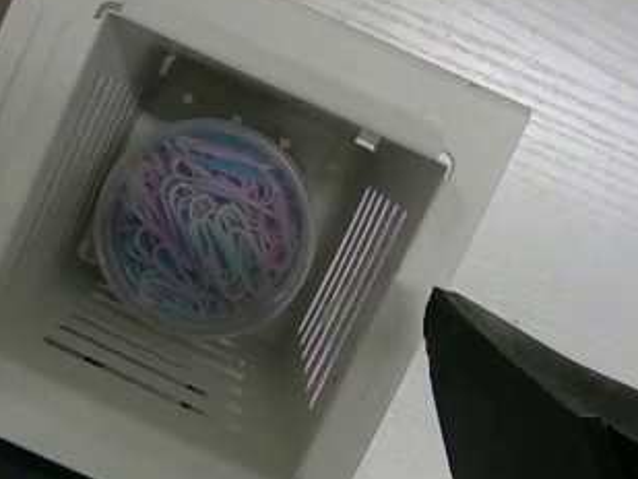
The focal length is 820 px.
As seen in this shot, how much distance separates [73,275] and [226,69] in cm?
8.8

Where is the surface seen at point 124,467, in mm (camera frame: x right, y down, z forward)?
(-40, 47, 168)

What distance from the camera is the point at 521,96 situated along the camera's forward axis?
0.966 feet

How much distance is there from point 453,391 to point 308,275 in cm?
9.6

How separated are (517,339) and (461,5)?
0.640 ft

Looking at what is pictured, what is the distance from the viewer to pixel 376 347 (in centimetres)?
16.8

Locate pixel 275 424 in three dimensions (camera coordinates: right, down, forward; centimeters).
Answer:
(-1.0, 4.2, 18.7)

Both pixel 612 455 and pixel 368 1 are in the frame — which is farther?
pixel 368 1

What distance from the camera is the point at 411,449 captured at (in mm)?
309

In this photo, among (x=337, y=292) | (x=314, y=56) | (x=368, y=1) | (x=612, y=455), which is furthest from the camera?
(x=368, y=1)

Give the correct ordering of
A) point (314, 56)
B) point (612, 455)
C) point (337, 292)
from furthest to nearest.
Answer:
point (337, 292)
point (314, 56)
point (612, 455)

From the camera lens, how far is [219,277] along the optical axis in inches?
8.56

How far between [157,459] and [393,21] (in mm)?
180

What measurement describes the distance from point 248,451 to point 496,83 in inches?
6.83

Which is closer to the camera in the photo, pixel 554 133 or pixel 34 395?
pixel 34 395

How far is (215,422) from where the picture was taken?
180 millimetres

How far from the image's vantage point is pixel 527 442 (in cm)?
10.2

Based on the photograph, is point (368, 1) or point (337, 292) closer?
point (337, 292)

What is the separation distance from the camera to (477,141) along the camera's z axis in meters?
0.164

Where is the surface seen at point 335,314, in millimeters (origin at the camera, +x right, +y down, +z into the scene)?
(3, 18, 199)

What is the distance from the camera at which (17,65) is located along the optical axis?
0.505 feet

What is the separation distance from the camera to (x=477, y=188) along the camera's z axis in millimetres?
165
